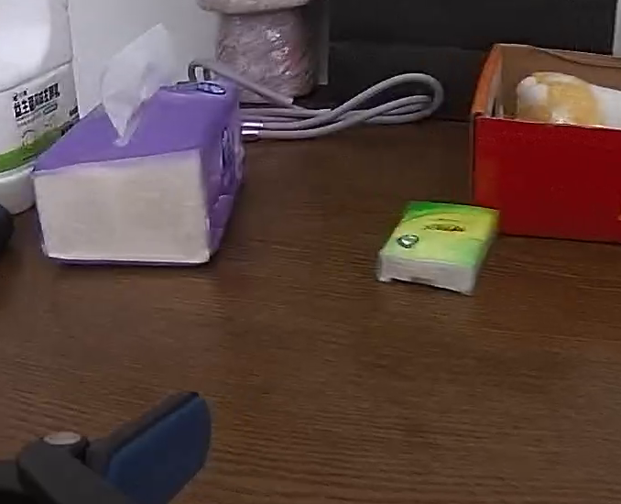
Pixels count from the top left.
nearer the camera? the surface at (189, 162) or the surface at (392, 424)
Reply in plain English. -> That's the surface at (392, 424).
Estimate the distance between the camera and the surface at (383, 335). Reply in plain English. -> Looks like 30.5 cm.
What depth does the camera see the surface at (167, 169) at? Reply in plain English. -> Maybe 34.2 cm.
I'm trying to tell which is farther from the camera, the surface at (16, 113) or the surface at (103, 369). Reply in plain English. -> The surface at (16, 113), it's more distant.
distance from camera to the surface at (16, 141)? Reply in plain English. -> Looks like 42.3 cm.
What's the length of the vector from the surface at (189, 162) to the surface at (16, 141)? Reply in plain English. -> 16.1 cm
